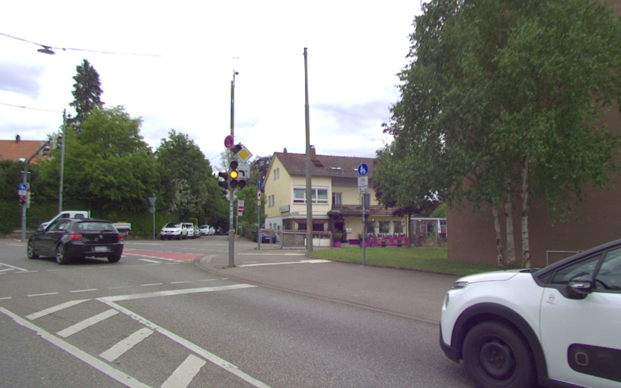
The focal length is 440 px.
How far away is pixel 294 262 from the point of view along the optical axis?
15.2m

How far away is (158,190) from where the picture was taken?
137ft

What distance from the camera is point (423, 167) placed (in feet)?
37.1

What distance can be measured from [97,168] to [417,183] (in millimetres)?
31535

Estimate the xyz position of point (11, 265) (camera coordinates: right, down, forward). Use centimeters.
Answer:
(-937, 218, 1411)

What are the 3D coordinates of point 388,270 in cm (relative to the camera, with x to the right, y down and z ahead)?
(233, 223, 1286)

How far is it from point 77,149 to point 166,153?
36.7 ft

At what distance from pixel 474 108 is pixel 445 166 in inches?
126

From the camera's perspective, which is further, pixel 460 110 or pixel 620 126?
pixel 620 126

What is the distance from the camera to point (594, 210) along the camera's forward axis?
1365 centimetres

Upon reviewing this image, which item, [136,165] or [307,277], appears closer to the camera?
[307,277]

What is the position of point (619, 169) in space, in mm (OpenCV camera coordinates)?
(8049, -629, 10988)

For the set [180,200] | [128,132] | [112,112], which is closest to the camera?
[128,132]

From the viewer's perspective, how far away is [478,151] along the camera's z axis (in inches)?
406

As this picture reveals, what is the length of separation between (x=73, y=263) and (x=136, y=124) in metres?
29.4

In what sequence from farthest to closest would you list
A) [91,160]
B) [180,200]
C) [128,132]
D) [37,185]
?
[180,200]
[128,132]
[91,160]
[37,185]

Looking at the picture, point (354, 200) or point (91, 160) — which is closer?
point (91, 160)

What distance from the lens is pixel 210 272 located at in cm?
1259

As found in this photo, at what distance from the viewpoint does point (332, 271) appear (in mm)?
12665

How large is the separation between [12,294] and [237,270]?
5.84 meters

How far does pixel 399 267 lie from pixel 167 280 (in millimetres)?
6645

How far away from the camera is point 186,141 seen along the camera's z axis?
49.8 metres

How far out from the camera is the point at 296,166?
47.9 metres
